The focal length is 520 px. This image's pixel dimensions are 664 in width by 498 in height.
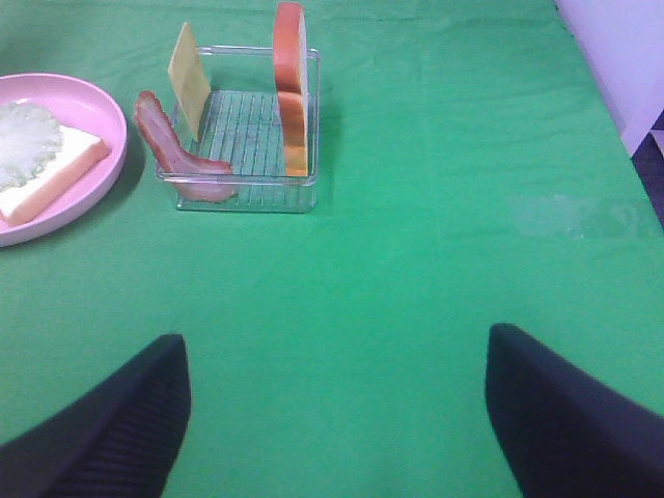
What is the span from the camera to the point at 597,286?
1.380 ft

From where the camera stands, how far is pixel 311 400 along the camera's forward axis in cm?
35.5

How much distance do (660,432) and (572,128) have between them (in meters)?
0.53

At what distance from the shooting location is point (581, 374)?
0.09 meters

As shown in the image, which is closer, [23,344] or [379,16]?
[23,344]

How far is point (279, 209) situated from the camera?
0.46 metres

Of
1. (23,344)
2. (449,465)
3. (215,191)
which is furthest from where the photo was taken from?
(215,191)

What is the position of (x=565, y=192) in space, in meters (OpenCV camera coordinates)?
(0.217, -0.035, 0.485)

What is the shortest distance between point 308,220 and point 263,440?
0.614 feet

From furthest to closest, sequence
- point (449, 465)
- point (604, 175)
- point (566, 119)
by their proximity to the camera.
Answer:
point (566, 119) > point (604, 175) > point (449, 465)

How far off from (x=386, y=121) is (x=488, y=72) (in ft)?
0.50

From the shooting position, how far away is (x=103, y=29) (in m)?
0.62

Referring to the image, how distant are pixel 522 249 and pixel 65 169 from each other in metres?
0.40

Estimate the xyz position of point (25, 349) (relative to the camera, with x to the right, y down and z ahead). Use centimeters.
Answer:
(-21.7, 8.4, 37.2)

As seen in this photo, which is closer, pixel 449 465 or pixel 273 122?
pixel 449 465

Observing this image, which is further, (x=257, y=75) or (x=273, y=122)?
(x=257, y=75)

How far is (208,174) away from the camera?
432mm

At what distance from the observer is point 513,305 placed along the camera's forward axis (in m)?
0.41

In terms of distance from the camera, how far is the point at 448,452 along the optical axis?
337 mm

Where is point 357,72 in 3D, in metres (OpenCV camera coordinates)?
(0.029, -0.180, 0.591)

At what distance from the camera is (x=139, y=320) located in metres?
0.39

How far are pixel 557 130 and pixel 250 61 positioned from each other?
34.3cm

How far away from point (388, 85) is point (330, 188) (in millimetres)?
170
